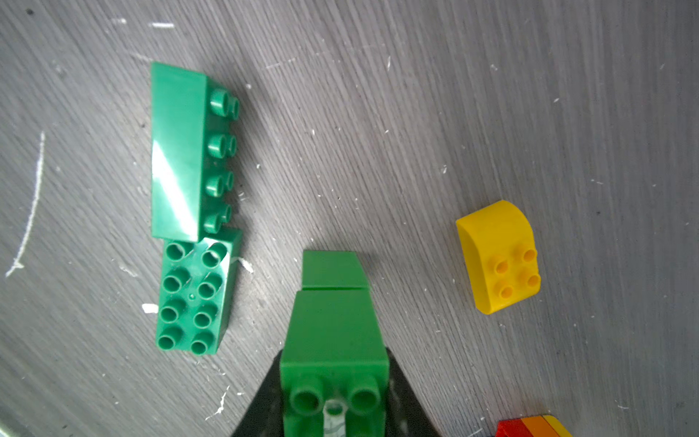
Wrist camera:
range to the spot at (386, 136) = 13cm
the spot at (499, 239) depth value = 13cm
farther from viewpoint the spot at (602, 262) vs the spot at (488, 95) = The spot at (602, 262)
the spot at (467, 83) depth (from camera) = 13cm
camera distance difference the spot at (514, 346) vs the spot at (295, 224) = 4cm
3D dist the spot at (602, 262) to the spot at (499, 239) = 10cm
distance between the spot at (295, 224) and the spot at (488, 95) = 12cm
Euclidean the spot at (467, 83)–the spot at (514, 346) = 17cm
